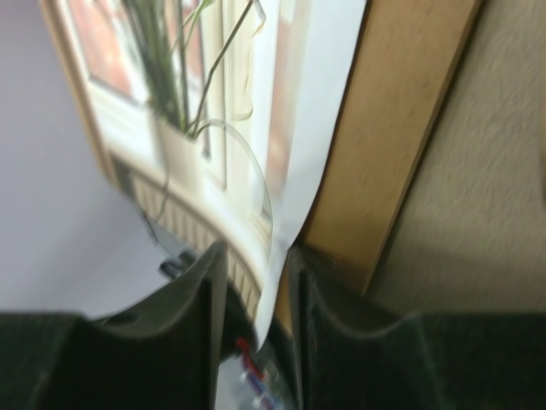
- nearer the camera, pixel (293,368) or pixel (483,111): pixel (483,111)
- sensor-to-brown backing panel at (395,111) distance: 8.2 centimetres
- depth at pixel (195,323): 7.5 centimetres
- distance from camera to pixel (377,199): 10.0 centimetres
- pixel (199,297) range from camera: 8.8 centimetres
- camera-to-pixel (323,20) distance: 8.7 centimetres
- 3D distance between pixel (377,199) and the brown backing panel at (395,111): 2.6 centimetres
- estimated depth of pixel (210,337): 9.4 centimetres
